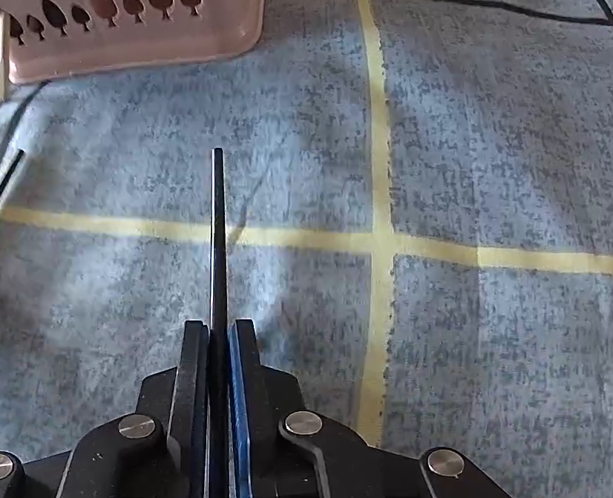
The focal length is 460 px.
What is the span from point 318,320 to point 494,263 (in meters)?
0.062

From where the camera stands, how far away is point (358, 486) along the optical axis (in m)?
0.067

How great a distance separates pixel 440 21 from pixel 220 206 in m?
0.150

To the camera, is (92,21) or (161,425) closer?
(161,425)

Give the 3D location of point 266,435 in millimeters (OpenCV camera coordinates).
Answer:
(-6, 35, 80)

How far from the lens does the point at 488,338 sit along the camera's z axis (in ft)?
0.432

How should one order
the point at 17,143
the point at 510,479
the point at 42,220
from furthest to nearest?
the point at 17,143 → the point at 42,220 → the point at 510,479

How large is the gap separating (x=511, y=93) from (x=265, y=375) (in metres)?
0.158

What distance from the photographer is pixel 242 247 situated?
149 mm

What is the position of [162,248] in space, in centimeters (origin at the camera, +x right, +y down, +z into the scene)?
(-4.8, 0.0, 15.0)

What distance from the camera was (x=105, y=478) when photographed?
0.061 metres

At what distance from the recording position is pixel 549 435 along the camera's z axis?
116 millimetres

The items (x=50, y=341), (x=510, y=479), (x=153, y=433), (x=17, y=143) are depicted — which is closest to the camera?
(x=153, y=433)

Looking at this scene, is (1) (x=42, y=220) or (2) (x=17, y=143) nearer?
(1) (x=42, y=220)

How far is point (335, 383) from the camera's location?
0.415 ft

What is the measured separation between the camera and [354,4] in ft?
0.698

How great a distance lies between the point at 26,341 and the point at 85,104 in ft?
0.374

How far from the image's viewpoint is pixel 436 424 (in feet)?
0.396

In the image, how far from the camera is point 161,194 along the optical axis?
0.161 meters

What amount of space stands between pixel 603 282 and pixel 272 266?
118 mm

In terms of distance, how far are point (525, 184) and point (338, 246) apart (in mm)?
76

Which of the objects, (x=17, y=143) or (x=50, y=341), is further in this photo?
(x=17, y=143)

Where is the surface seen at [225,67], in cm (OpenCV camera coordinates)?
(-3.4, -8.2, 19.3)
